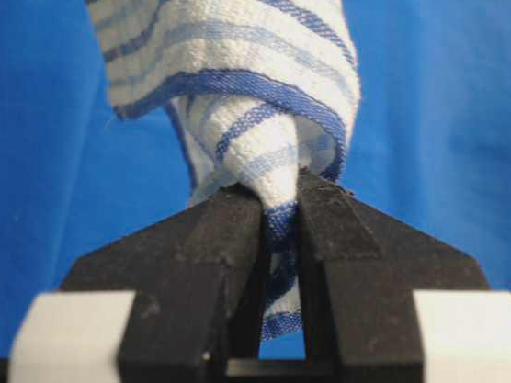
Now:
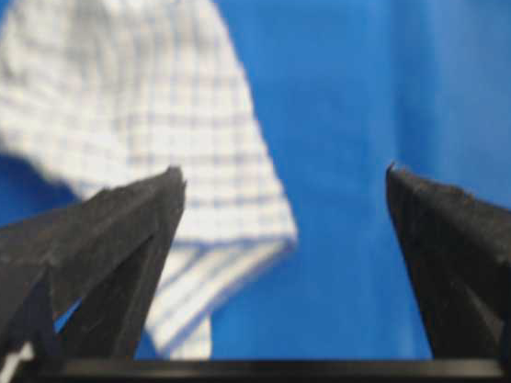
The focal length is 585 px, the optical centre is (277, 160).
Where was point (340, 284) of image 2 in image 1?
out of view
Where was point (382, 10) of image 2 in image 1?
[379, 166]
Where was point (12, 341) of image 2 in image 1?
on the gripper
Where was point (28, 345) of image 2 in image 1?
on the gripper
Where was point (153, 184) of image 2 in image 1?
on the gripper
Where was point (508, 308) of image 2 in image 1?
on the gripper
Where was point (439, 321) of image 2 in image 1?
on the gripper
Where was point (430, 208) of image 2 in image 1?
on the gripper
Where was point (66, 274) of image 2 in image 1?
on the gripper
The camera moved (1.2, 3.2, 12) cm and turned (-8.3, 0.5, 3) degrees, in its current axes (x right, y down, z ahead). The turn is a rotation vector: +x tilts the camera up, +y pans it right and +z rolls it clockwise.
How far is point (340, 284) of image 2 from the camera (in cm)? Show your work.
In image 1: out of view, so can't triangulate
Depth by eye ~ 36.3 cm
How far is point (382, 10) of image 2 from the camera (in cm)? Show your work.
In image 1: (379, 166)
Lens distortion: small
Without the rotation = (379, 166) rotated by (8.3, -0.5, -3) degrees = (373, 76)
Disparity in y = 76 - 10 = 66 px
Pixels from centre = 76 - 160 = -84 px
Depth = (focal length * move down - pixels from centre * move ahead) / disparity = (585 * 3.2 - (-84) * 12) / 66 = (1872 - (-1008)) / 66 = 2880 / 66 = 43.6 cm
